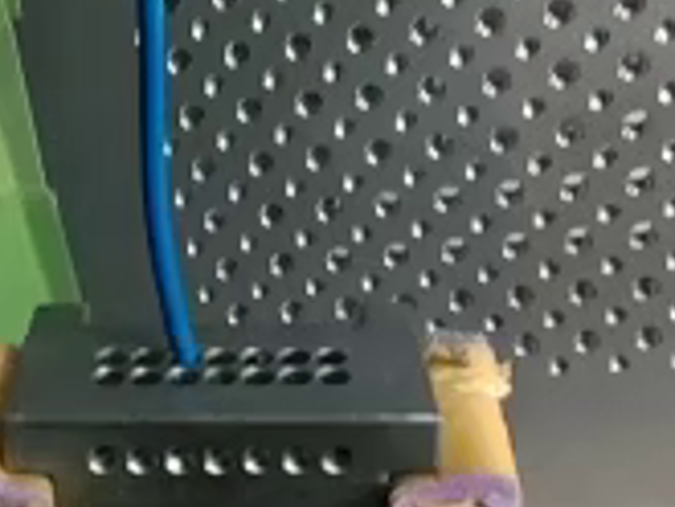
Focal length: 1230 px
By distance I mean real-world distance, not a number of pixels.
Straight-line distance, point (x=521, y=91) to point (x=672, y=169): 5.4 centimetres.
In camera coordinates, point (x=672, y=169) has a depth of 40.3 centimetres.
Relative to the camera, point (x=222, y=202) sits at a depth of 42.5 centimetres.
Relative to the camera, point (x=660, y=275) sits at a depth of 42.3 centimetres.
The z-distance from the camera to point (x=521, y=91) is 39.4 centimetres.
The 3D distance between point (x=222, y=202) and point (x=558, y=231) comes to 11.3 centimetres.
